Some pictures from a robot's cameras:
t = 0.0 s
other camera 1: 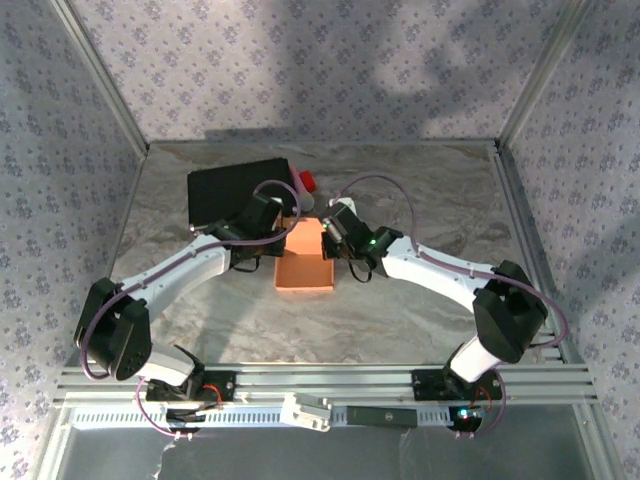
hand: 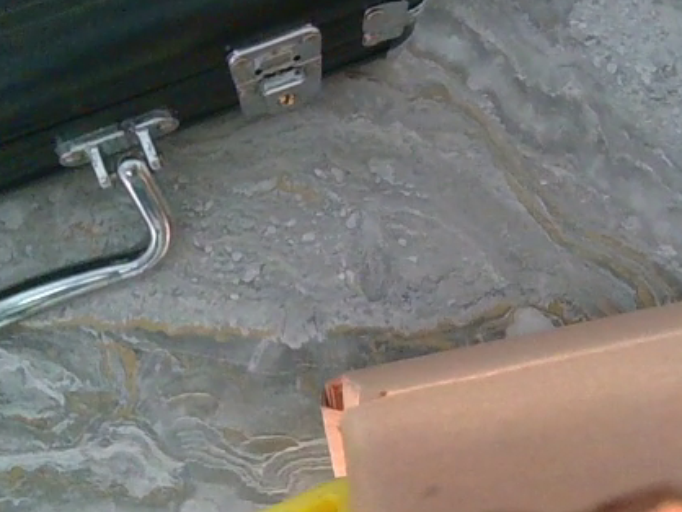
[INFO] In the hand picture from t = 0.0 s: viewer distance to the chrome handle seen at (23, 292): 20 centimeters
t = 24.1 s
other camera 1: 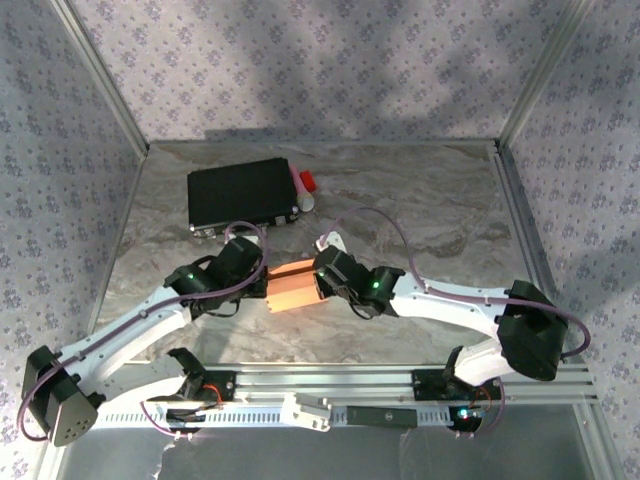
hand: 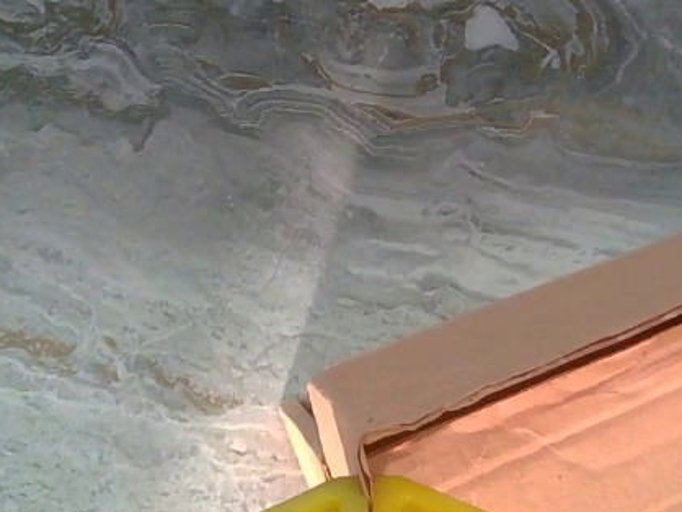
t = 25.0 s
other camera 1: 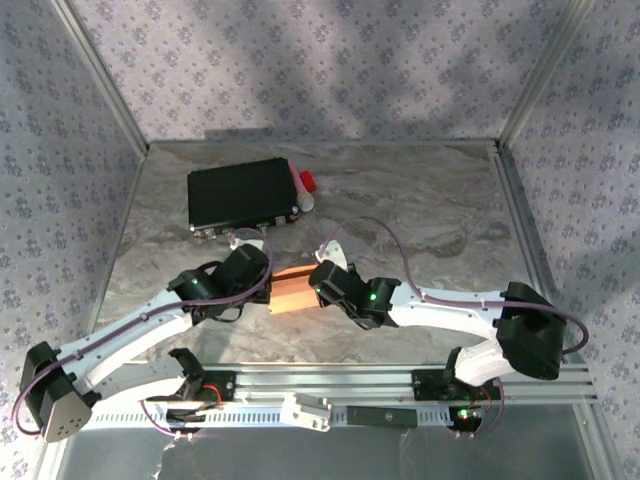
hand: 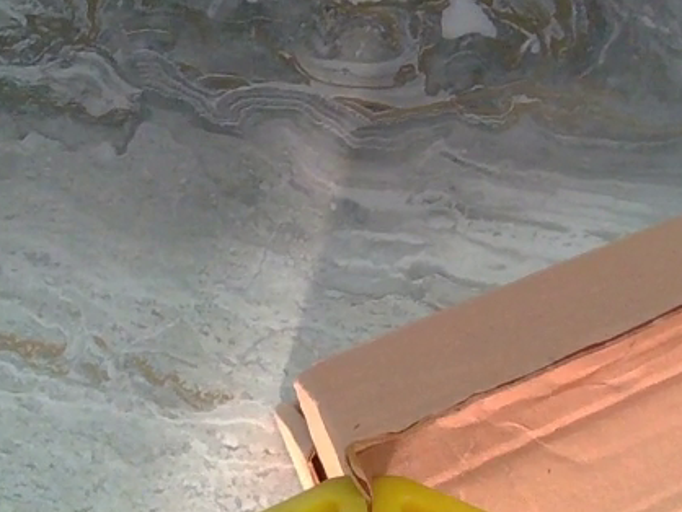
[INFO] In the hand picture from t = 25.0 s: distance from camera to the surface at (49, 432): 20 centimeters
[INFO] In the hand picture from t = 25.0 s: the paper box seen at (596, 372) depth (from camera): 11 centimeters
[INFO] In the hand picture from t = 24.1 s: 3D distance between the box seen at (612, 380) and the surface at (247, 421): 13 centimeters
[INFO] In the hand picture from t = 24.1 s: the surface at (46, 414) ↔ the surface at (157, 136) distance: 9 centimeters
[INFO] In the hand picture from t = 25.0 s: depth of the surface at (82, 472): 20 centimeters
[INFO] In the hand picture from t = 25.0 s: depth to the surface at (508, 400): 11 centimeters
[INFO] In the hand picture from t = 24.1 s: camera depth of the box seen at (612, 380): 12 centimeters
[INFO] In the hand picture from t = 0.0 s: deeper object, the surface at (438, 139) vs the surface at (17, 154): The surface at (438, 139)
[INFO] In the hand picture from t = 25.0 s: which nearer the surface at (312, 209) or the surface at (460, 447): The surface at (460, 447)
